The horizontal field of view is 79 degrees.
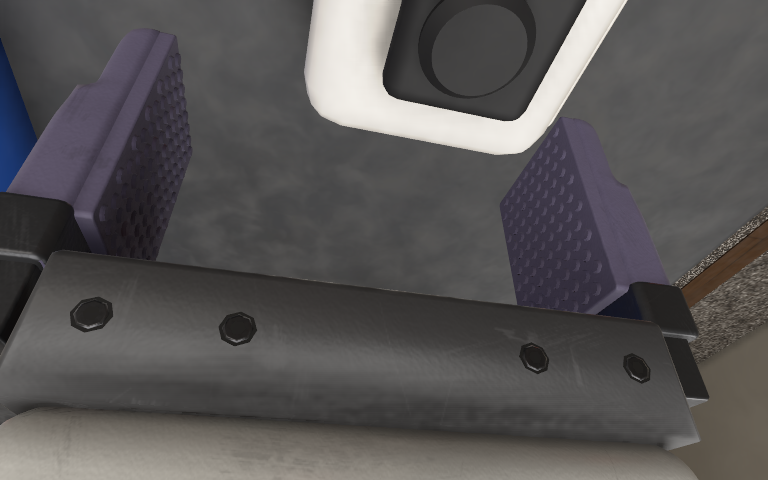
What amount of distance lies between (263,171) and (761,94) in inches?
19.99

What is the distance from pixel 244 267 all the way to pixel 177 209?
12.5 cm

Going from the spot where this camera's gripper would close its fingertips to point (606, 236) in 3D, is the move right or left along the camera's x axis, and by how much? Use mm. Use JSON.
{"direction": "right", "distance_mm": 52}

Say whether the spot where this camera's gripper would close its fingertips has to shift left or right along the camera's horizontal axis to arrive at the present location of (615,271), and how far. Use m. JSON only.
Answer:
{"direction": "right", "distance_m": 0.051}

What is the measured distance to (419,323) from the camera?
0.069 metres

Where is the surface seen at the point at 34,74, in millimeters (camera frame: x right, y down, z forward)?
(-311, -147, 414)

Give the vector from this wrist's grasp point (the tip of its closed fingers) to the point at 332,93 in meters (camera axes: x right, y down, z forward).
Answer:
(-0.028, -0.065, 0.169)

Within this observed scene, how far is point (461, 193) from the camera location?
54.2cm

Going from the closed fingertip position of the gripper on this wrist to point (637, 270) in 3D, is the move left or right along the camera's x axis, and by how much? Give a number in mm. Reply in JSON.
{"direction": "right", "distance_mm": 56}

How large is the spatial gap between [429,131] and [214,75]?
222 mm

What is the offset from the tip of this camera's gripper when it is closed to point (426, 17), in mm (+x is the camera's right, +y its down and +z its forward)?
(25, -81, 103)

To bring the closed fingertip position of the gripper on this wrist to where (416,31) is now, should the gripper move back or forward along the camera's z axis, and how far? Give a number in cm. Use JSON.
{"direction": "forward", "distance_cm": 10.8}

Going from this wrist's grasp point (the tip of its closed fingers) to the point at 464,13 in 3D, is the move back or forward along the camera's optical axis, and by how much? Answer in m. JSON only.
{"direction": "forward", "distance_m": 0.092}

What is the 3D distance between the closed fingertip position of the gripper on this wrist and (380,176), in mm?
392

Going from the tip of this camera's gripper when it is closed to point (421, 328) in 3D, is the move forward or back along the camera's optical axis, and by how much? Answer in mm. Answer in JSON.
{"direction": "back", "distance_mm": 60}

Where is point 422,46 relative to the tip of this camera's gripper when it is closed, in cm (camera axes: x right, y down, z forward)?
(2.4, -7.0, 10.9)

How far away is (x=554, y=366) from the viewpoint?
70 millimetres

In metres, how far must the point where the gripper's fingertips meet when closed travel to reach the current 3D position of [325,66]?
0.180

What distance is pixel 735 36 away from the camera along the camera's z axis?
41.1cm

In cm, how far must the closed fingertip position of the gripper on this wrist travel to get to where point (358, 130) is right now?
35.3
